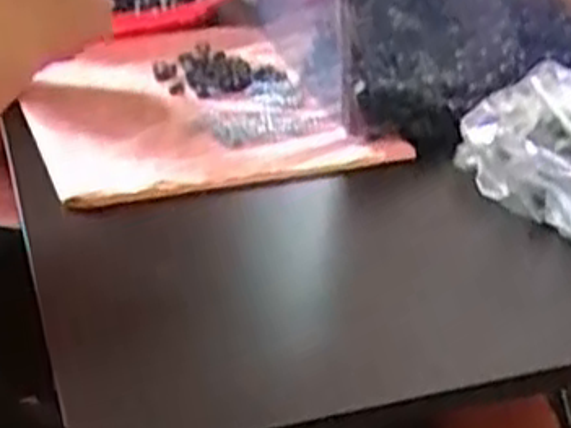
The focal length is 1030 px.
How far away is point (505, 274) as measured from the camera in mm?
639

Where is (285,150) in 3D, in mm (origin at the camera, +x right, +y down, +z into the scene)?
(0, -44, 711)

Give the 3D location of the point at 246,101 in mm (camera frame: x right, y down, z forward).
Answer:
(-29, -84, 769)

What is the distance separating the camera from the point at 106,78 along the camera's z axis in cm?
79.6

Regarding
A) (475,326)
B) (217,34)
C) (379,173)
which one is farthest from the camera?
(217,34)

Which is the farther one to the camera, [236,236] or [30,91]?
[30,91]

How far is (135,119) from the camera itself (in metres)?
0.715

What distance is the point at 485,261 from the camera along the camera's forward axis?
2.097ft

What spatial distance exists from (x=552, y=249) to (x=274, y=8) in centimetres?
35.5

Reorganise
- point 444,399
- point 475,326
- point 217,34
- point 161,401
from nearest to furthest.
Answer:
point 444,399, point 161,401, point 475,326, point 217,34

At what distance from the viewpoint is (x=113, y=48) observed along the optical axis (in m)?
0.862

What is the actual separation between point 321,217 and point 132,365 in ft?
0.570

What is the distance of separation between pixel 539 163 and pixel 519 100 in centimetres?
9.5

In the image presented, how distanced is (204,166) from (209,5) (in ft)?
1.009

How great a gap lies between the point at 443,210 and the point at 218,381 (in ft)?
0.665

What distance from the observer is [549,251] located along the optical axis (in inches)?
25.22

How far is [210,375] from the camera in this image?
54.9 cm

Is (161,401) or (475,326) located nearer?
(161,401)

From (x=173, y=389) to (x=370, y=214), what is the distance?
19.6 centimetres

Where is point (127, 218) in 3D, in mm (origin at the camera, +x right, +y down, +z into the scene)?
(-97, 3, 637)

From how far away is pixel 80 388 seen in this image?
0.564m

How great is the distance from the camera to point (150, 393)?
1.807 feet

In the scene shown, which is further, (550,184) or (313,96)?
(313,96)
